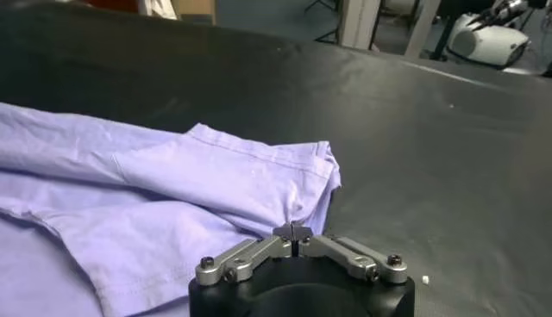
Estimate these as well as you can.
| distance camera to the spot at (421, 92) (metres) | 0.53 |
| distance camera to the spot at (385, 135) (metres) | 0.43 |
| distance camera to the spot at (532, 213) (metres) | 0.33 |
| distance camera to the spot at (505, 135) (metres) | 0.44 |
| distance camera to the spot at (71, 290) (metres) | 0.25 |
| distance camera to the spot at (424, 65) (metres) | 0.62 |
